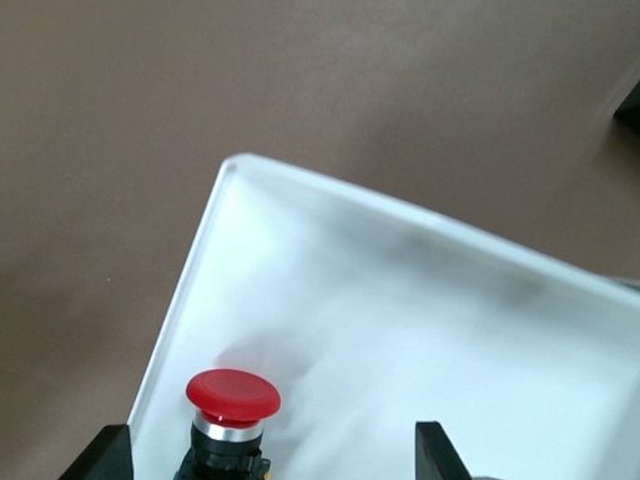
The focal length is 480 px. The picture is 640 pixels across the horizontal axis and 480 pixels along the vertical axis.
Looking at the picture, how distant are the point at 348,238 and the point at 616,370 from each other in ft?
0.450

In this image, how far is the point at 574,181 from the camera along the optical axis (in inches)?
14.56

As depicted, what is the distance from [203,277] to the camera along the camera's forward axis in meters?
0.206

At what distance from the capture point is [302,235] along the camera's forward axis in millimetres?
207

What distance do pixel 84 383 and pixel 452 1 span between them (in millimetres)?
391

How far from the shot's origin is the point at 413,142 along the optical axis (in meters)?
0.360

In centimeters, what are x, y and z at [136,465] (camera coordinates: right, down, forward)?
(-8.4, 10.4, 21.5)

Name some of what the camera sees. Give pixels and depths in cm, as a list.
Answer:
- drawer floor (464,331): 21.4 cm
- button (230,428): 18.2 cm

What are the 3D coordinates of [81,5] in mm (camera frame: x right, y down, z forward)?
(-168, -165, 337)

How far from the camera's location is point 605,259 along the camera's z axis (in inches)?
14.79

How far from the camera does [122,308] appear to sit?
0.351 meters

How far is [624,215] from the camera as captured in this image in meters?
0.374

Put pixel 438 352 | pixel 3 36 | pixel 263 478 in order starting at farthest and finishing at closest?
1. pixel 3 36
2. pixel 438 352
3. pixel 263 478

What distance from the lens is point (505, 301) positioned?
213mm

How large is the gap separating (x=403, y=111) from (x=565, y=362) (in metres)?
0.211

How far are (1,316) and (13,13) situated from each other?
0.217 m

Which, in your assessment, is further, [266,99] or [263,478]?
[266,99]

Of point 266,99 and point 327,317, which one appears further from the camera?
point 266,99
